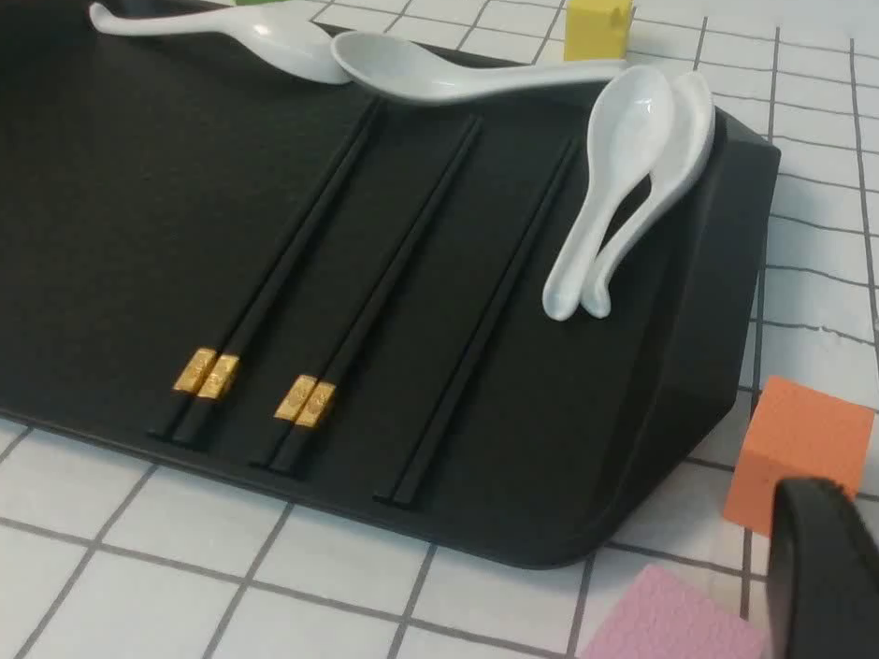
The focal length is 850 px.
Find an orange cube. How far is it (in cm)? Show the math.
Position in the image: (796, 450)
Opposite edges: (742, 445), (859, 486)
Size in pixels = √((859 − 742)² + (486 − 445)²) = 124 px
Physical size ≈ 3.2 cm
Depth = focal length × physical size ÷ size in pixels = 850 × 3.2 ÷ 124 = 21.9 cm
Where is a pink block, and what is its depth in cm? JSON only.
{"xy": [675, 622], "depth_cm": 20.0}
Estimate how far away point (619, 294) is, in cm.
31.5
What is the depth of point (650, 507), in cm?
24.8
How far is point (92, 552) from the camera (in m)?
0.226
